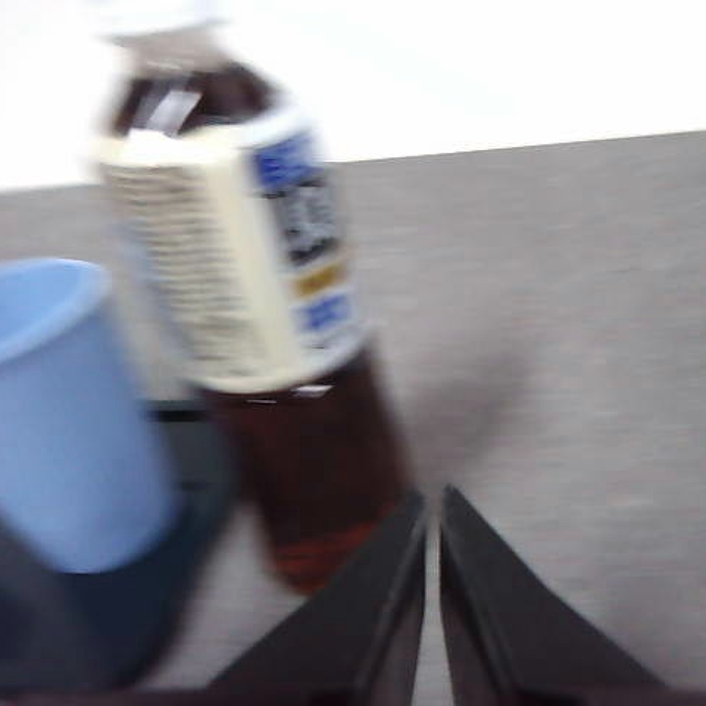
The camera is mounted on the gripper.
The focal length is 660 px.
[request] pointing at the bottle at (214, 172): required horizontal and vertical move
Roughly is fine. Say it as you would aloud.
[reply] left by five centimetres, then up by five centimetres
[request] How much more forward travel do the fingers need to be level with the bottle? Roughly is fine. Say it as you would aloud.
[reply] six centimetres
